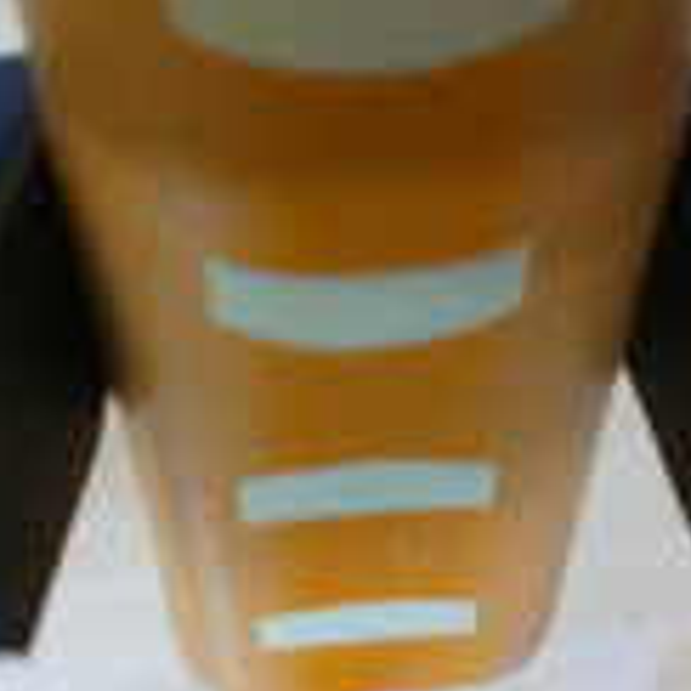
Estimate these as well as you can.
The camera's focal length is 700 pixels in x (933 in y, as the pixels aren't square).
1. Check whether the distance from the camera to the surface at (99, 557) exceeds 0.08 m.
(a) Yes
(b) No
(a)
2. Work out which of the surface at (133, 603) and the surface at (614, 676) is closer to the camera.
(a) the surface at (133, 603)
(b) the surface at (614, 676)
(a)
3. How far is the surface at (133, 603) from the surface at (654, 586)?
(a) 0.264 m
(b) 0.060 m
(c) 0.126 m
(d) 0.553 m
(c)
